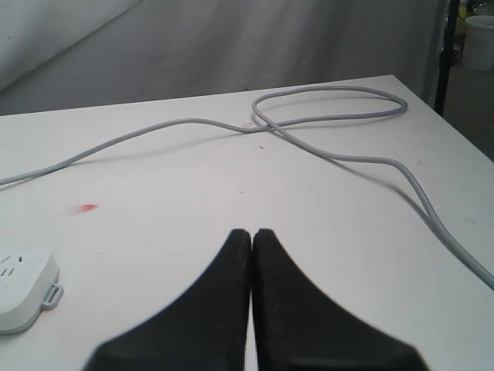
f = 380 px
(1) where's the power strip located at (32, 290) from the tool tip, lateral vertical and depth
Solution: 0.166 meters to the left, 0.119 meters down, 0.147 meters forward.
